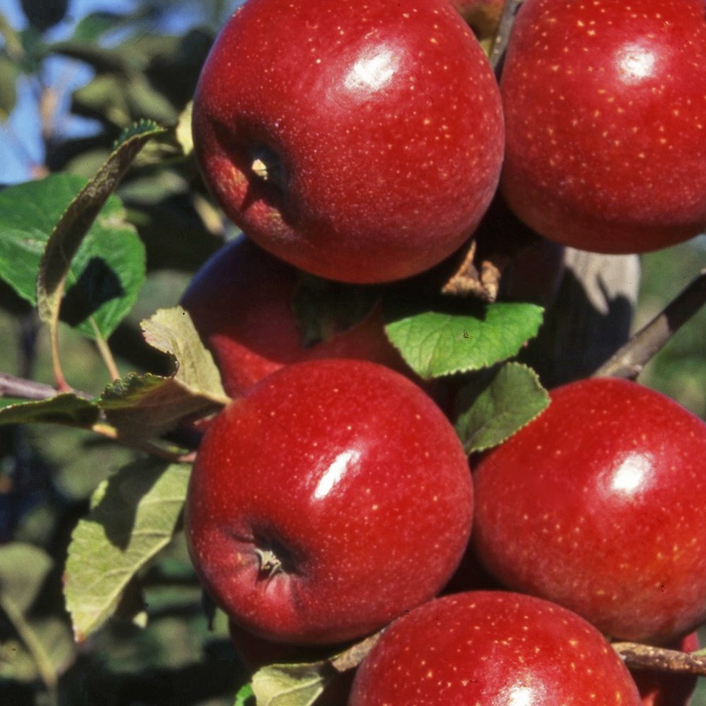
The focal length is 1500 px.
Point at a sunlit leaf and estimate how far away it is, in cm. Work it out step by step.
Position in the image: (121, 539)
Edge pixels: (74, 636), (163, 465)
Size in the image = sqrt((163 - 74)**2 + (636 - 465)**2) = 193 px
Actual size ~ 5.3 cm
Depth = focal length * actual size / size in the image = 1500 * 5.3 / 193 = 41.2 cm
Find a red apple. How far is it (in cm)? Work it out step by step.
Position in the image: (327, 502)
Edge pixels: (214, 599), (437, 409)
Size in the image = sqrt((437 - 214)**2 + (599 - 409)**2) = 293 px
Actual size ~ 7.2 cm
Depth = focal length * actual size / size in the image = 1500 * 7.2 / 293 = 36.9 cm
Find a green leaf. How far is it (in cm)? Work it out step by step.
Position in the image: (80, 225)
Edge pixels: (39, 317), (140, 130)
Size in the image = sqrt((140 - 39)**2 + (317 - 130)**2) = 213 px
Actual size ~ 5.8 cm
Depth = focal length * actual size / size in the image = 1500 * 5.8 / 213 = 40.8 cm
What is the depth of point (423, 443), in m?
0.371
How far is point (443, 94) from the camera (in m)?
0.361
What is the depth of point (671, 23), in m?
0.371
